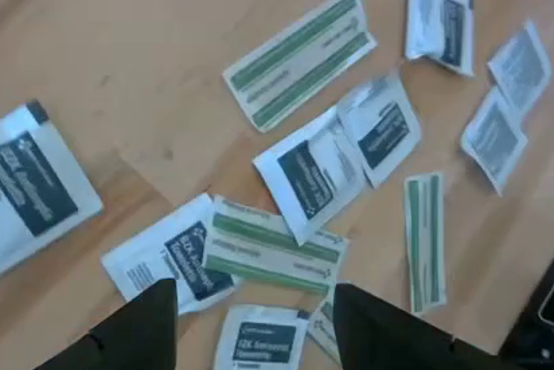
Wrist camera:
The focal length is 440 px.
quick one: does the green strip near x=320, y=73 move right or left to get to the square white packet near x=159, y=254? left
Looking at this image, is the green-and-white strip near x=254, y=252 narrow enough for a gripper whose fingers open to 0.021 metres? no
Is the square white packet positioned on the right or on the left of the green-and-white strip near x=254, y=252, as seen in the image? left
in the photo, does the square white packet have to go down or up to get to the green strip near x=320, y=73? up
Should the green strip near x=320, y=73 go down or up in the frame in order to reach the green-and-white strip near x=254, y=252? down
